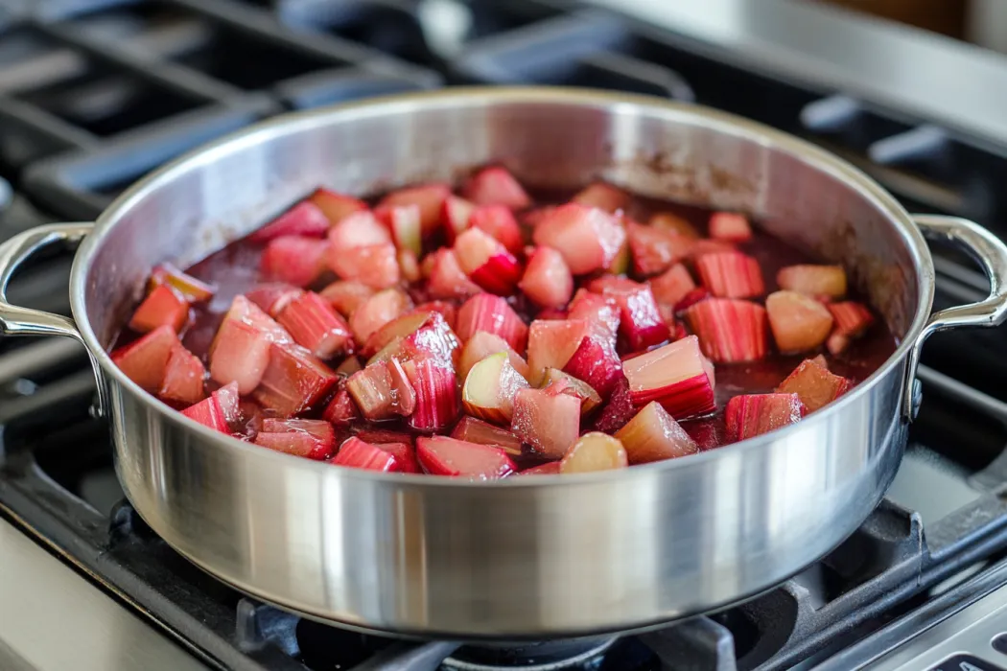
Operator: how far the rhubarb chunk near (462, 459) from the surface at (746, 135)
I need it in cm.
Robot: about 23.9 cm
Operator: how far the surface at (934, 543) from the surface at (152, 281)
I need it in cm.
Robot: about 32.4 cm
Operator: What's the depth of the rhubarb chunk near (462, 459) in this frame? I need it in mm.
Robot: about 600 mm
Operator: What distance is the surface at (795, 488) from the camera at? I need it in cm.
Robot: about 55.7 cm
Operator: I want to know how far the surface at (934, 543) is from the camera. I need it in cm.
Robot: about 62.5 cm
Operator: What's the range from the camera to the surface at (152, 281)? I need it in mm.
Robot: about 746 mm
